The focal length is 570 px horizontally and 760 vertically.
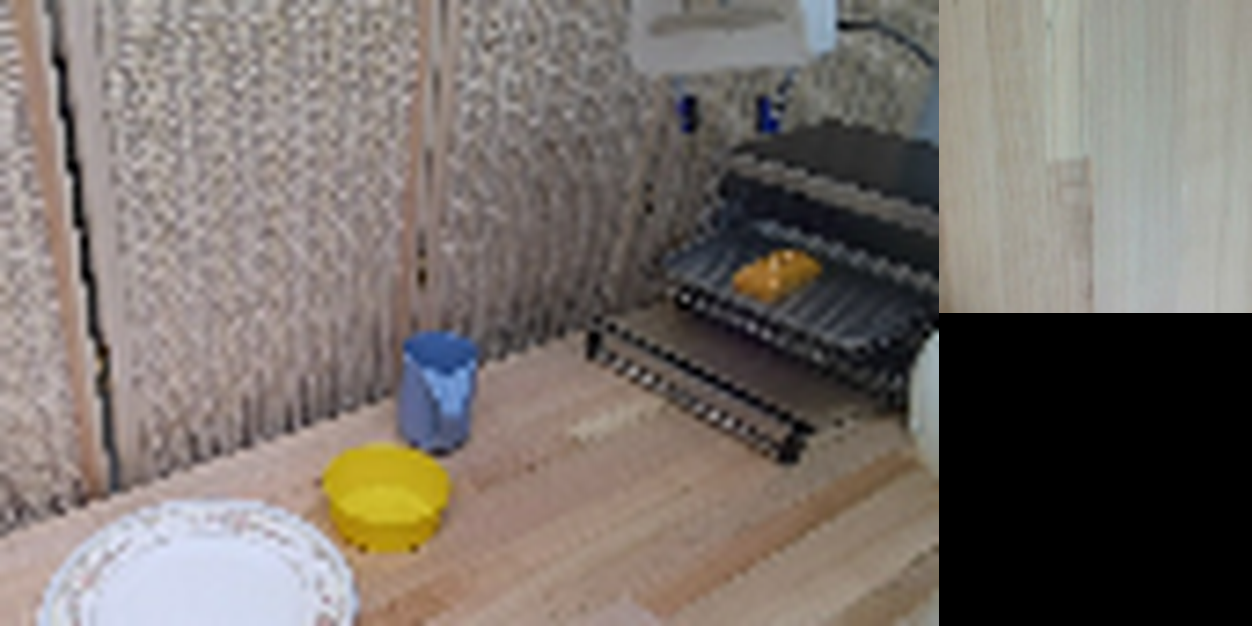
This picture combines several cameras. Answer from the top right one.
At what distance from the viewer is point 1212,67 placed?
1.336 ft

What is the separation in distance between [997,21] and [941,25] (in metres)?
0.03

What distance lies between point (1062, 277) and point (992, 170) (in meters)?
0.09

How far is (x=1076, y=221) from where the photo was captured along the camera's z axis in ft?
1.41

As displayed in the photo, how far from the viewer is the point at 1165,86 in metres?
0.40

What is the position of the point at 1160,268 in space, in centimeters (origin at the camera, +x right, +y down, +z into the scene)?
(5.1, 6.6, 45.6)

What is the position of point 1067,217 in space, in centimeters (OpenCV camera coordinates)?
(-2.0, 3.3, 42.7)

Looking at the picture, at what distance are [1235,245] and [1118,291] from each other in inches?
3.82

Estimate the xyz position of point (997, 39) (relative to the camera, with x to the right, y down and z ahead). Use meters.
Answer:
(-0.063, -0.056, 0.373)

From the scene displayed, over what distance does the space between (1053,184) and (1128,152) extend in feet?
0.18

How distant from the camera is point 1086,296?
1.489ft

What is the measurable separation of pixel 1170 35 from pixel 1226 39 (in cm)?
4.3

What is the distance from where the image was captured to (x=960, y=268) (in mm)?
428

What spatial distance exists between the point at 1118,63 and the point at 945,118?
0.384 ft

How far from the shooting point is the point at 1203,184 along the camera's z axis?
1.431 feet

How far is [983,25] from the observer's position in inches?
14.53

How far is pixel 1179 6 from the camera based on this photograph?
386 mm

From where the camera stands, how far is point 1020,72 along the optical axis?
0.38 meters
